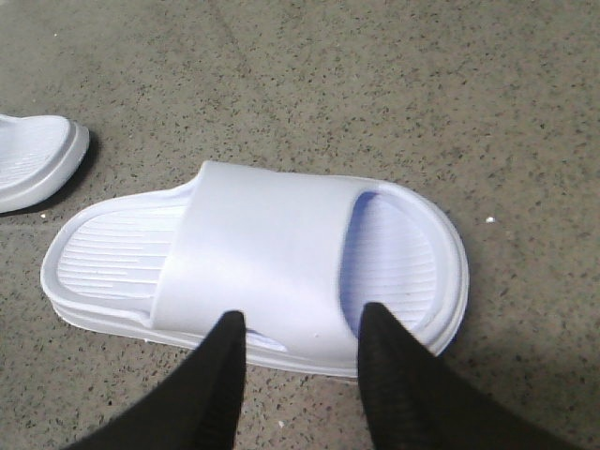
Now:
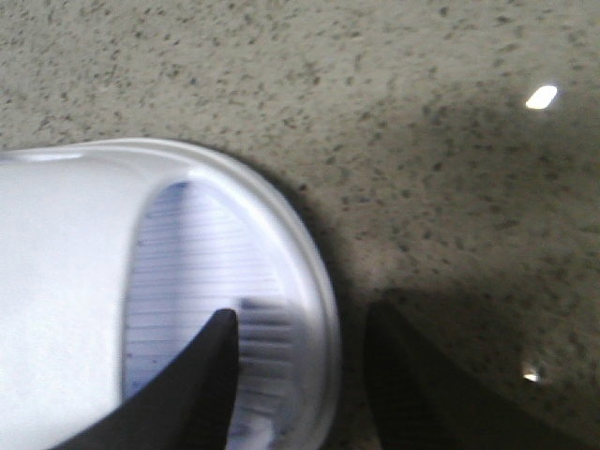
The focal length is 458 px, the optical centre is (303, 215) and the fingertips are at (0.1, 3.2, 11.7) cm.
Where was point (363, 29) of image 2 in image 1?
[491, 132]
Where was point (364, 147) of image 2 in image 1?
[490, 191]
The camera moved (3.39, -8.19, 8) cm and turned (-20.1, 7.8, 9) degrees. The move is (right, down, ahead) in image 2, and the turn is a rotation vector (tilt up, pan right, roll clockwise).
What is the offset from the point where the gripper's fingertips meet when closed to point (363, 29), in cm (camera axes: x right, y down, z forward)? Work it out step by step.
In image 1: (491, 132)
Lens distortion: small
Without the rotation = (491, 132) rotated by (20.1, -7.8, -9) degrees = (413, -73)
Parallax in y = -73 - 29 = -102 px
Pixels from centre = -73 - 215 = -288 px
Depth = (focal length · move down - pixels from centre · move ahead) / parallax = (458 · (-8.19) - (-288) · 8) / (-102) = (-3751.02 - (-2304)) / (-102) = -1447.02 / (-102) = 14.2 cm
Right of the camera = (x - centre x) · depth / focal length = (363 - 303) · 14.2 / 458 = 1.9 cm
Down from the camera = (y - centre y) · depth / focal length = (29 - 215) · 14.2 / 458 = -5.8 cm
Offset = (right, down, depth) - fingertips = (1.9, -5.8, 14.2) - (0.1, 3.2, 11.7) = (1.8, -9.0, 2.5) cm
Would closing now pinch that exact spot? no
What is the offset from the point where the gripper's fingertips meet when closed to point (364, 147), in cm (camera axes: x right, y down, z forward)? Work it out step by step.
In image 1: (490, 191)
Lens distortion: small
Without the rotation = (490, 191) rotated by (20.1, -7.8, -9) degrees = (415, -1)
Parallax in y = -1 - 147 = -148 px
Pixels from centre = -1 - 215 = -216 px
Depth = (focal length · move down - pixels from centre · move ahead) / parallax = (458 · (-8.19) - (-216) · 8) / (-148) = (-3751.02 - (-1728)) / (-148) = -2023.02 / (-148) = 13.7 cm
Right of the camera = (x - centre x) · depth / focal length = (364 - 303) · 13.7 / 458 = 1.8 cm
Down from the camera = (y - centre y) · depth / focal length = (147 - 215) · 13.7 / 458 = -2.0 cm
Offset = (right, down, depth) - fingertips = (1.8, -2.0, 13.7) - (0.1, 3.2, 11.7) = (1.7, -5.2, 2.0) cm
Would closing now pinch that exact spot? no
